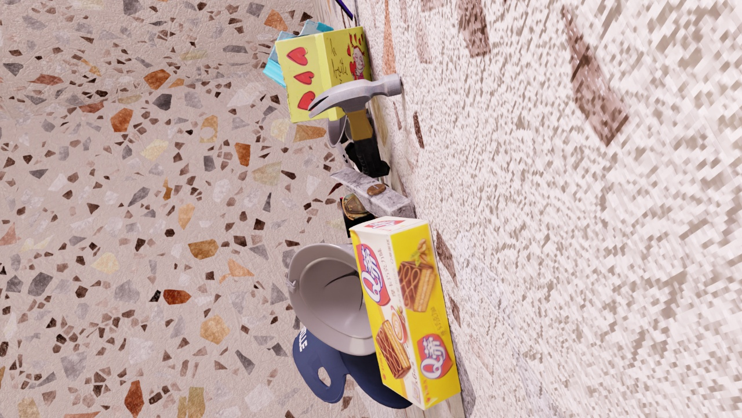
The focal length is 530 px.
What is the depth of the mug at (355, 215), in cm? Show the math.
Opposite edges: (340, 197), (360, 223)
Physical span parallel to the image plane: about 6.4 cm
Span in the image = sqrt((360 - 340)^2 + (223 - 197)^2) = 33 px
Depth = focal length * physical span / span in the image = 530 * 6.4 / 33 = 102.8 cm
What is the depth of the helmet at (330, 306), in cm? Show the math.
Opposite edges: (319, 243), (343, 353)
Physical span parallel to the image plane: about 18.2 cm
Span in the image = sqrt((343 - 319)^2 + (353 - 243)^2) = 113 px
Depth = focal length * physical span / span in the image = 530 * 18.2 / 113 = 85.4 cm
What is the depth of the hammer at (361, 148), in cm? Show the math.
Opposite edges: (365, 79), (366, 175)
Physical span parallel to the image plane: about 14.1 cm
Span in the image = sqrt((366 - 365)^2 + (175 - 79)^2) = 96 px
Depth = focal length * physical span / span in the image = 530 * 14.1 / 96 = 77.8 cm
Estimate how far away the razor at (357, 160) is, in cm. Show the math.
Opposite edges: (346, 146), (378, 177)
Physical span parallel to the image plane: about 10.1 cm
Span in the image = sqrt((378 - 346)^2 + (177 - 146)^2) = 45 px
Depth = focal length * physical span / span in the image = 530 * 10.1 / 45 = 119.0 cm
